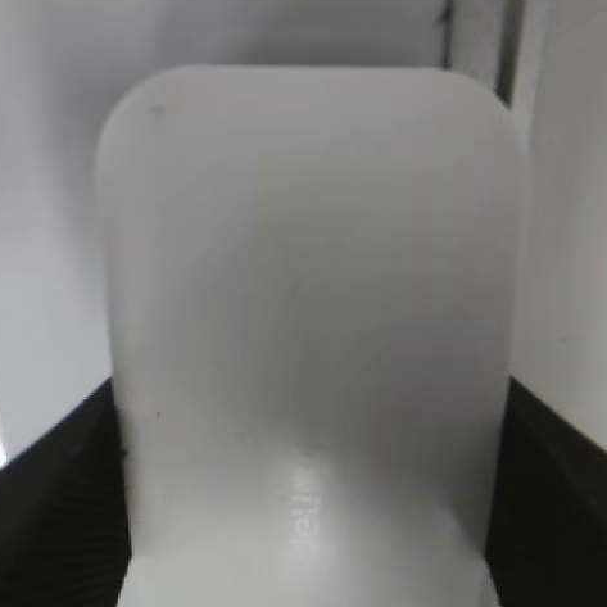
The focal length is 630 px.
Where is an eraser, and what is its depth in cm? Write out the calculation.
Pixel: (309, 272)
Edges: (111, 336), (510, 336)
Span in pixels = 510 - 111 = 399 px
Physical span ≈ 6.0 cm
Distance = focal length × physical span / span in pixels = 630 × 6.0 / 399 = 9.5 cm
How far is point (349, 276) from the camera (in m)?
0.090
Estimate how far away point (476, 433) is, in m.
0.098
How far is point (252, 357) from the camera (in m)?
0.093
